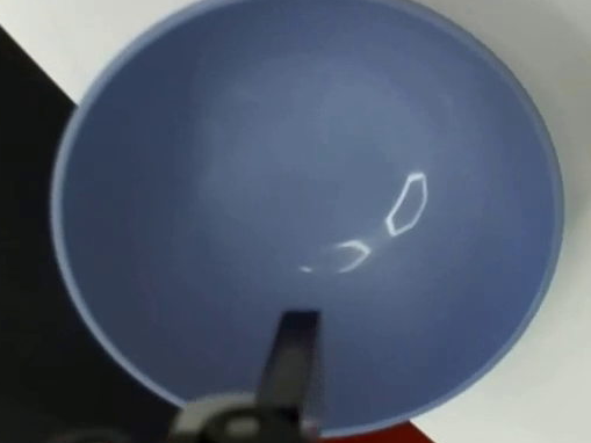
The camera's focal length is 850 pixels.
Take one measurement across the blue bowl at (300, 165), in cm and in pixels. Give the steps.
Actual size ≈ 14.9 cm
Edge pixels: (59, 151), (558, 256)
Size in the image = √((558 - 59)² + (256 - 151)²) = 510 px
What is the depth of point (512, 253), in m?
0.286
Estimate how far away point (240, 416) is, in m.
0.116
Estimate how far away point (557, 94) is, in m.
0.318
